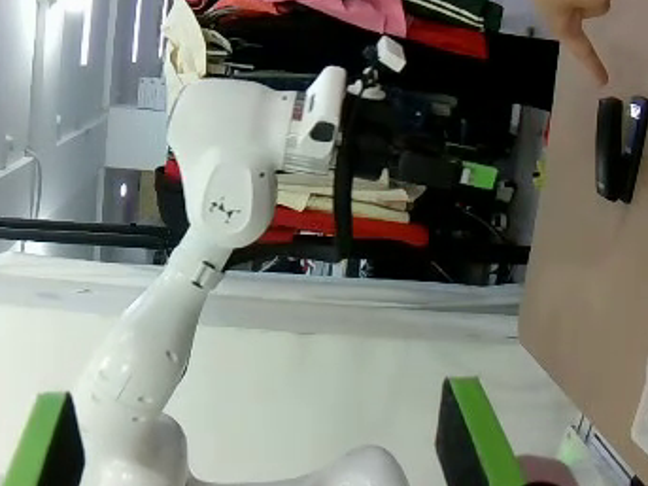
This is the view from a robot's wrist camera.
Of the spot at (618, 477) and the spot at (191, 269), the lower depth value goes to the spot at (191, 269).
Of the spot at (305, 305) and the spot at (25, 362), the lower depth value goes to the spot at (25, 362).
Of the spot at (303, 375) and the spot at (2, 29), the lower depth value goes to the spot at (303, 375).
